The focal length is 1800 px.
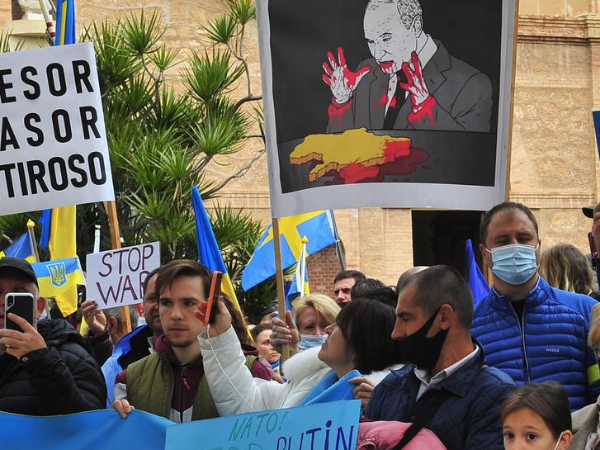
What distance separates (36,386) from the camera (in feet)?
22.1

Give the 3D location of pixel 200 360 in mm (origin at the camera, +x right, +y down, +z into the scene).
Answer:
(-371, 505, 6770)

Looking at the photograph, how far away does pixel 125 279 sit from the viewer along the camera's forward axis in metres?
10.9

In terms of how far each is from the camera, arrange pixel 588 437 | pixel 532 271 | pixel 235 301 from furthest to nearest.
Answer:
pixel 235 301 → pixel 532 271 → pixel 588 437

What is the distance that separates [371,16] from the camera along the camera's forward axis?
23.1 ft

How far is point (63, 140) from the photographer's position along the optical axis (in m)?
8.09

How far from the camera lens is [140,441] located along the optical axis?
6523 millimetres

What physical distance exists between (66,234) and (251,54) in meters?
15.6

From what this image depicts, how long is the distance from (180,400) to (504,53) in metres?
1.79

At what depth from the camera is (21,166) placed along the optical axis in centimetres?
812

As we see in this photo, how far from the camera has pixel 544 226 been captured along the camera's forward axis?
98.9 feet

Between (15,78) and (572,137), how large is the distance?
23231mm

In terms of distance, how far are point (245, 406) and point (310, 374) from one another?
0.30 metres

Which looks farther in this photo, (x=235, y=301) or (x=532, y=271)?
(x=235, y=301)

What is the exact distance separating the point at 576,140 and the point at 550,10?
2.26 meters

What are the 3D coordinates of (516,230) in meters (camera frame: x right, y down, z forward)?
(0.80, 0.02, 6.63)

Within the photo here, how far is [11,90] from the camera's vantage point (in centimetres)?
814

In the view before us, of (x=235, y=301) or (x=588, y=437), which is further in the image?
(x=235, y=301)

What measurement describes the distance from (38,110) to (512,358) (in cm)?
266

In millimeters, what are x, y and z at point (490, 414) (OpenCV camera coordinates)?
(596, 592, 5614)

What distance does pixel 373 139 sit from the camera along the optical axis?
7.02 m

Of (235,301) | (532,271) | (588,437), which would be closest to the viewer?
(588,437)
